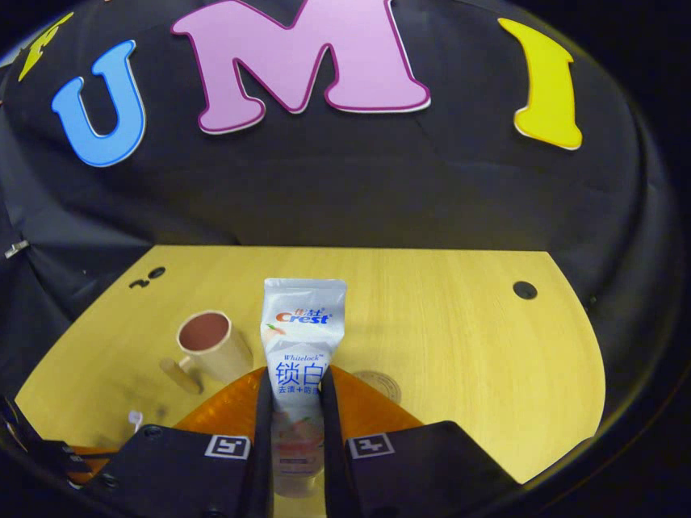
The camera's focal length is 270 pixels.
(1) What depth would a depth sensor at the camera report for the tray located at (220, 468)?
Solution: I don't see any tray in this image.
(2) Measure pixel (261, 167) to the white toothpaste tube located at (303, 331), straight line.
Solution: Best guess: 39.0 centimetres.
